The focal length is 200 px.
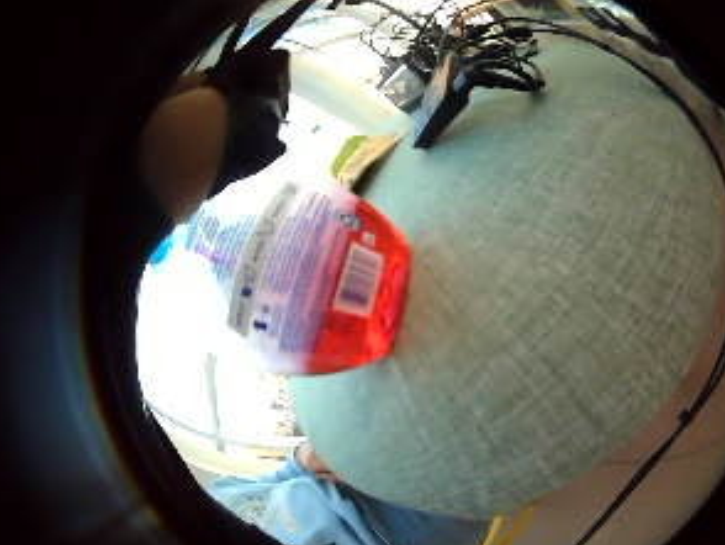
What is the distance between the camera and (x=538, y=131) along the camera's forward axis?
0.052 metres

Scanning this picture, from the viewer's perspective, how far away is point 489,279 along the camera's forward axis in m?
0.058

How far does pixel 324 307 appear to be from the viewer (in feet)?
0.267

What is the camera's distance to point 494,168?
73 mm

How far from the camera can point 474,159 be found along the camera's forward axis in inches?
3.58

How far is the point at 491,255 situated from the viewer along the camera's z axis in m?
0.060

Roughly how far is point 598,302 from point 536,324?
18 millimetres

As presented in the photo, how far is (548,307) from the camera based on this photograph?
36mm

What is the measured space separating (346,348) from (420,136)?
17.7 centimetres

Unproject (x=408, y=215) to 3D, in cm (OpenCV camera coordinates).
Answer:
(3.1, -4.0, 13.6)

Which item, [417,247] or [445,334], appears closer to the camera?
[445,334]

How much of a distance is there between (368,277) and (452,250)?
0.039 m

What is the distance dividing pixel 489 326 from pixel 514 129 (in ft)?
0.344

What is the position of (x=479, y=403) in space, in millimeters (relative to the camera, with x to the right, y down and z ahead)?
(31, 39, 44)

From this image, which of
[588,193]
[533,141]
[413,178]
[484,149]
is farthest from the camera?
[413,178]

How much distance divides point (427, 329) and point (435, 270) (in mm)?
28

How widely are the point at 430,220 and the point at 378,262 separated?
4.0cm

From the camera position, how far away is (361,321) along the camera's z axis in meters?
0.087

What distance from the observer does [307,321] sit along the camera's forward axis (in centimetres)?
7.8

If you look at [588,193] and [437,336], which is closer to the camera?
[588,193]

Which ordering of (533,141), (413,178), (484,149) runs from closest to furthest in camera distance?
(533,141) < (484,149) < (413,178)

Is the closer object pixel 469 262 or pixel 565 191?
pixel 565 191

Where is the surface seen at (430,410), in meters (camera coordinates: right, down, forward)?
(0.021, 0.051, 0.059)
